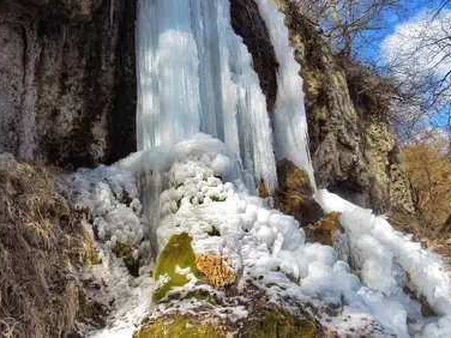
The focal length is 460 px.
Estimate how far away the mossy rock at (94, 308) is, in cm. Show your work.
Edge pixels: (87, 293), (87, 324)
True span ≈ 20.2 cm
Span in pixels = 324 − 293 = 31 px
Depth = focal length × true span / span in pixels = 460 × 20.2 / 31 = 299.7 cm
